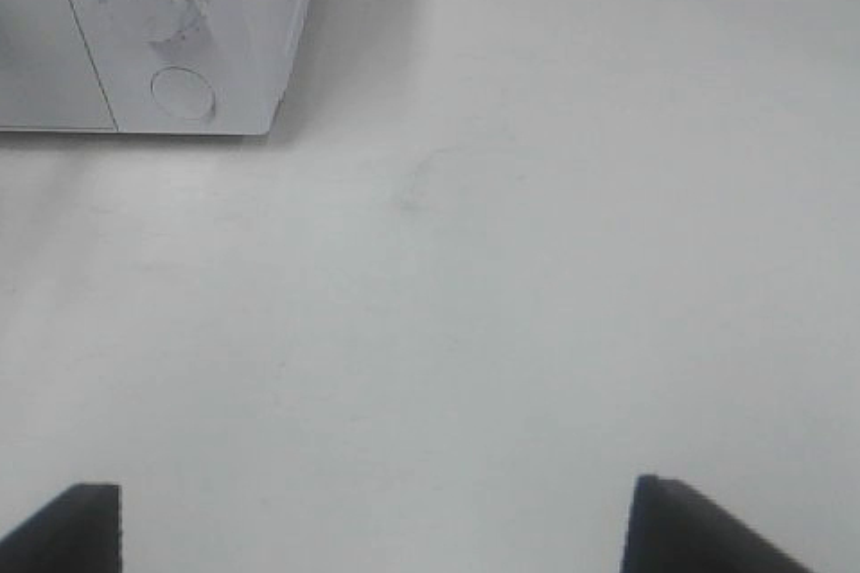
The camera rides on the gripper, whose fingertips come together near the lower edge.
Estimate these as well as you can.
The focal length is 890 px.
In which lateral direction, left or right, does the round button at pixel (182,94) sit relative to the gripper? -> left
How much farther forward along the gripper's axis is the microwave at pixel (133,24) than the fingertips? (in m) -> 0.381
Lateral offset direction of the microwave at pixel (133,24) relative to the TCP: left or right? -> left
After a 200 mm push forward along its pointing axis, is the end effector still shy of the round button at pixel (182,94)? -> Yep.
